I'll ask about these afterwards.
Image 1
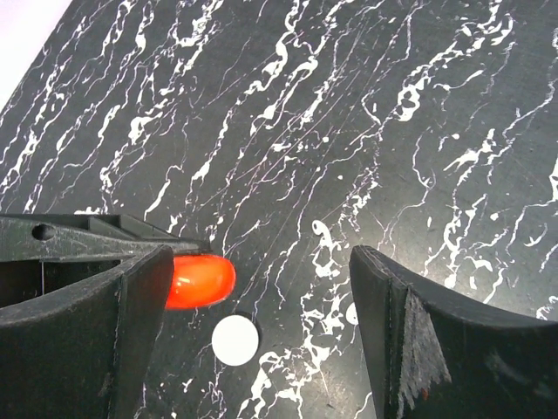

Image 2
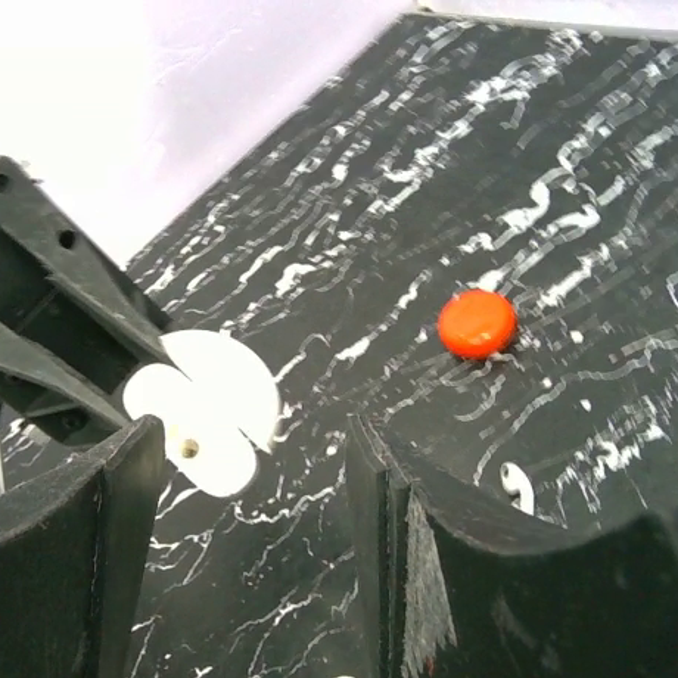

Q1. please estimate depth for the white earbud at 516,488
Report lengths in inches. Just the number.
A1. 12.5

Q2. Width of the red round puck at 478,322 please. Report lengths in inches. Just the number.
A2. 2.0

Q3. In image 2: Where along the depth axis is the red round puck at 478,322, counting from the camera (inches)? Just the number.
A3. 14.7

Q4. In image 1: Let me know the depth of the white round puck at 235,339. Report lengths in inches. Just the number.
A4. 14.0

